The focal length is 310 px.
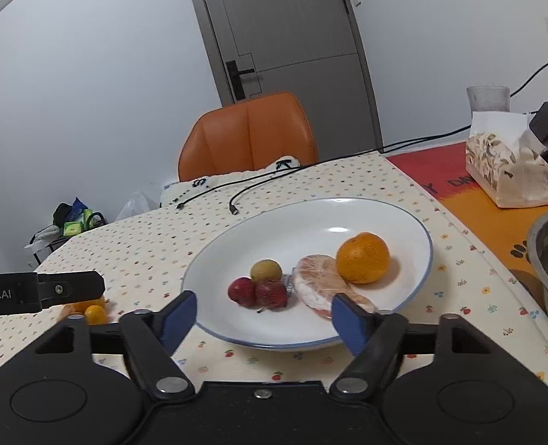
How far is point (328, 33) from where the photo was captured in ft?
4.901

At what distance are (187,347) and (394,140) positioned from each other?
5.269 ft

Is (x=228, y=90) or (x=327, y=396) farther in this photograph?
(x=228, y=90)

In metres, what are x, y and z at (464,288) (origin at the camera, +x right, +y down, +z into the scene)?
(0.147, 0.051, 0.200)

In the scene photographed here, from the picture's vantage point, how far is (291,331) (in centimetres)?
21.2

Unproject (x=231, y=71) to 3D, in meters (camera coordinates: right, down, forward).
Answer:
(-0.235, -0.847, 1.562)

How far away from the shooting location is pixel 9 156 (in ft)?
5.274

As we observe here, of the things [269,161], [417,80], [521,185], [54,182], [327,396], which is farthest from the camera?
[54,182]

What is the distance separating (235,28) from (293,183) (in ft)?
4.589

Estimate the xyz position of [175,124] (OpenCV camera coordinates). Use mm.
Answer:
(-576, -578, 1674)

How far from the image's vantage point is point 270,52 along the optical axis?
1.532 meters

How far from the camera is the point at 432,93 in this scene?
102.1 centimetres

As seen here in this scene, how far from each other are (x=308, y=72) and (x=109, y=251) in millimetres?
1514

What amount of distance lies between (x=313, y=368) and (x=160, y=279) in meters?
0.224

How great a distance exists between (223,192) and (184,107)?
128.0 centimetres

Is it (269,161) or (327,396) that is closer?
(327,396)

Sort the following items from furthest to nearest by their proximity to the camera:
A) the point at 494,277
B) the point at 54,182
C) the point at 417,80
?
the point at 54,182, the point at 417,80, the point at 494,277

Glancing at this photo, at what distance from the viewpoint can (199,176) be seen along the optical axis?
0.968m

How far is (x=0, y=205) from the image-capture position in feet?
5.724

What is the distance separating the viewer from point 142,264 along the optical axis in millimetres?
386

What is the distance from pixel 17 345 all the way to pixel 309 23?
6.034 feet

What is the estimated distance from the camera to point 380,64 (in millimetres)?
1400

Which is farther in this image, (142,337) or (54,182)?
(54,182)
